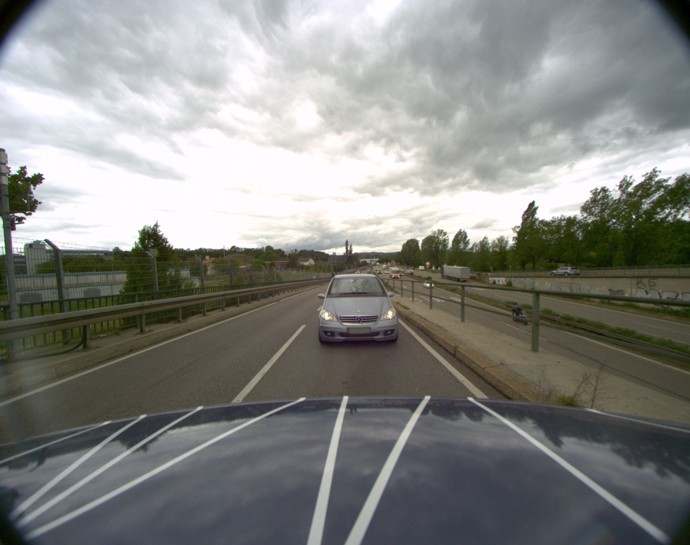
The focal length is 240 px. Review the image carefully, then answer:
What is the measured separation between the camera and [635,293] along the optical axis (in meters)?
29.2

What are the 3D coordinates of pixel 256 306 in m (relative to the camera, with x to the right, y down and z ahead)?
(-4.66, 1.62, 12.52)

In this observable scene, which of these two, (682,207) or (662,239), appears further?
(682,207)

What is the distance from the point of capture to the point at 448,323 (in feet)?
22.8

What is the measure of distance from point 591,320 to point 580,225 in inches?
1524

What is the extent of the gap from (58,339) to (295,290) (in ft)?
69.6

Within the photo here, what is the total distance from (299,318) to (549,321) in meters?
26.5

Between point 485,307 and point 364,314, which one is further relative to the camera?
point 485,307

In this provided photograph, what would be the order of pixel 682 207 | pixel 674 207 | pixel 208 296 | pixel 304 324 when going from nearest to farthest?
pixel 304 324
pixel 208 296
pixel 674 207
pixel 682 207

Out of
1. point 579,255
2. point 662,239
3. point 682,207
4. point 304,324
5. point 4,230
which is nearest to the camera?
point 4,230

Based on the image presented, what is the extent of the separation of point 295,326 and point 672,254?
5253 centimetres

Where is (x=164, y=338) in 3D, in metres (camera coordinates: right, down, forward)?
(-4.68, 1.64, 6.25)

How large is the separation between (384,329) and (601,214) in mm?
62508

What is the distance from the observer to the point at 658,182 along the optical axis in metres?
39.8

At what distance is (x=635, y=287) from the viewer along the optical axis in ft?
96.0

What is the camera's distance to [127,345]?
5709 millimetres

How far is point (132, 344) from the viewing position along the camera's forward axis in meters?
5.71

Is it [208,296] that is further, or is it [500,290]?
[500,290]

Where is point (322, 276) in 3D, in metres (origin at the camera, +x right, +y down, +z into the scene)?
(-4.66, 0.30, 47.28)

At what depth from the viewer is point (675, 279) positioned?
25.6 meters

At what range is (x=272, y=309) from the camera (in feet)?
40.4

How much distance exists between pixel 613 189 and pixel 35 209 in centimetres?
7041

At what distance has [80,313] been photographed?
5.42 meters
